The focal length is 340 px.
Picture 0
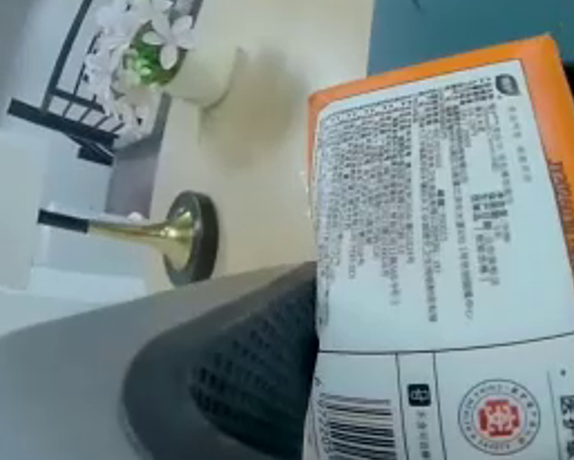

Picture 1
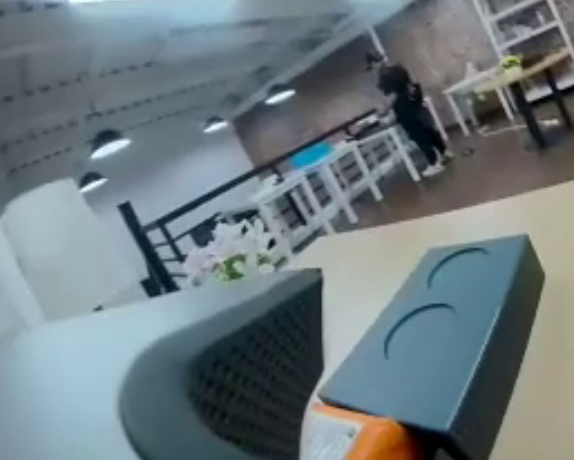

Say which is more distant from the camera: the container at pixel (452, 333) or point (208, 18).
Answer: Point (208, 18) is further.
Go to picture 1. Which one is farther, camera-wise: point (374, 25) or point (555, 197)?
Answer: My answer is point (374, 25).
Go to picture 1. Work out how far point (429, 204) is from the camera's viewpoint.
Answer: Its depth is about 263.4 cm.
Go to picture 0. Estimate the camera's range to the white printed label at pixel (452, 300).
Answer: I'd say 6.5 cm.
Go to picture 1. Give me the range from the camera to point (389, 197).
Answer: Close to 337.3 cm.
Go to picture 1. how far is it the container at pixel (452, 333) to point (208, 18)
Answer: About 361.9 cm apart.
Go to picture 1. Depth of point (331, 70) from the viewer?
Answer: Its depth is about 431.0 cm.
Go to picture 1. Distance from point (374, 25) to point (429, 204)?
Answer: Looks like 293.0 cm.
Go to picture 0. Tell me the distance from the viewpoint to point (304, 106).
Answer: 36.3 cm from the camera.
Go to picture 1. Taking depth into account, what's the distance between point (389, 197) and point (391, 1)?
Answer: About 271.0 cm.
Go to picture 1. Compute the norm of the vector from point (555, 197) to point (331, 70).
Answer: ~440.3 cm
